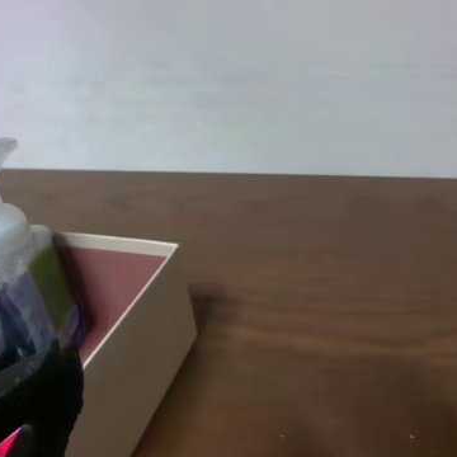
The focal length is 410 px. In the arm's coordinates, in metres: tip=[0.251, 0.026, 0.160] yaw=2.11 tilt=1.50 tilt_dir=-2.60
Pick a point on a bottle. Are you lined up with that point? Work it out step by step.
Bottle: at (10, 296)
Where the gripper would land, going straight down: below the image
Gap right in the image ≈ -0.180 m
Gap up in the image ≈ 0.138 m
Image right, in the arm's axes = (cos(yaw), sin(yaw)) = (cos(2.11), sin(2.11)) = (-0.513, 0.858)
Image up, in the arm's axes = (-sin(yaw), cos(yaw)) = (-0.858, -0.513)
Move = gap right × image right + gap up × image up = -0.180 × (-0.513, 0.858) + 0.138 × (-0.858, -0.513) = (-0.026, -0.225) m
Goal = tip + move = (0.251, 0.026) + (-0.026, -0.225) = (0.225, -0.199) m
Distance to move = √((-0.026)² + (-0.225)²) = 0.226 m
Lined up (within 0.02 m)? 0.226 ≥ 0.02, so no
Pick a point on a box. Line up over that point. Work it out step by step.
Box: at (128, 284)
Where the gripper would land, going straight down: below the image
Gap right in the image ≈ -0.132 m
Gap up in the image ≈ 0.192 m
Image right, in the arm's axes = (cos(yaw), sin(yaw)) = (cos(2.11), sin(2.11)) = (-0.513, 0.858)
Image up, in the arm's axes = (-sin(yaw), cos(yaw)) = (-0.858, -0.513)
Move = gap right × image right + gap up × image up = -0.132 × (-0.513, 0.858) + 0.192 × (-0.858, -0.513) = (-0.097, -0.212) m
Goal = tip + move = (0.251, 0.026) + (-0.097, -0.212) = (0.154, -0.186) m
Distance to move = √((-0.097)² + (-0.212)²) = 0.233 m
Lined up already (within 0.02 m)? 0.233 ≥ 0.02, so no
